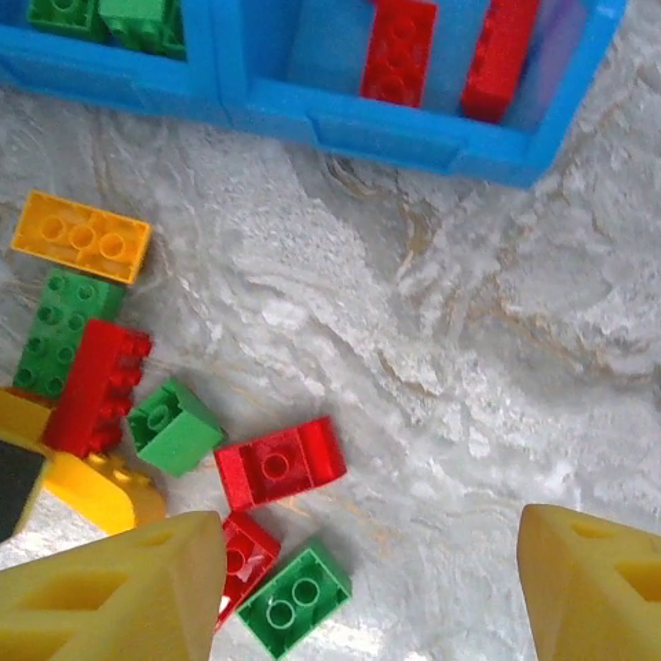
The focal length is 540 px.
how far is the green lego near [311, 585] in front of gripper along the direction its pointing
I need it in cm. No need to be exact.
12 centimetres
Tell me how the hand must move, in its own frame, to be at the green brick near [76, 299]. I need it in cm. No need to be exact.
15 centimetres left, 3 centimetres down, 18 centimetres forward
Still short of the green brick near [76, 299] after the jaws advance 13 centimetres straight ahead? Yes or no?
yes
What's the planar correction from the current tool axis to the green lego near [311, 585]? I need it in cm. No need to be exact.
3 centimetres left, 16 centimetres down
